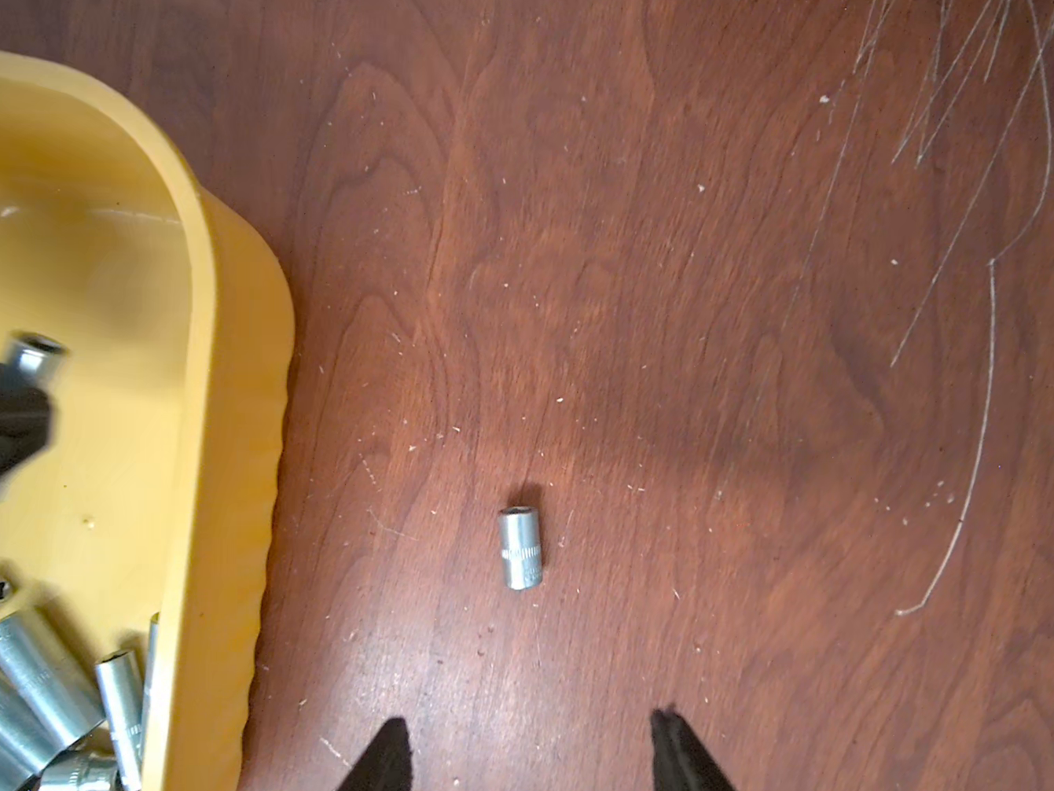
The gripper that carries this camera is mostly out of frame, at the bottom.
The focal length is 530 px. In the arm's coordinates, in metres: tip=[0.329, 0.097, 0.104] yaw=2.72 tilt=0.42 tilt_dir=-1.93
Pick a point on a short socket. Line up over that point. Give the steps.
Short socket: at (519, 550)
Spot straight below the gripper: (552, 590)
Offset right in the image ≈ -0.011 m
Offset up in the image ≈ 0.016 m
Image right, in the arm's axes = (cos(yaw), sin(yaw)) = (cos(2.72), sin(2.72)) = (-0.912, 0.409)
Image up, in the arm's axes = (-sin(yaw), cos(yaw)) = (-0.409, -0.912)
Move = offset right × image right + offset up × image up = -0.011 × (-0.912, 0.409) + 0.016 × (-0.409, -0.912) = (0.003, -0.019) m
New position = tip + move = (0.329, 0.097) + (0.003, -0.019) = (0.332, 0.078) m
Distance to move = √(0.003² + (-0.019)²) = 0.019 m
Lined up before moving (within 0.02 m)? 0.019 < 0.02, so yes
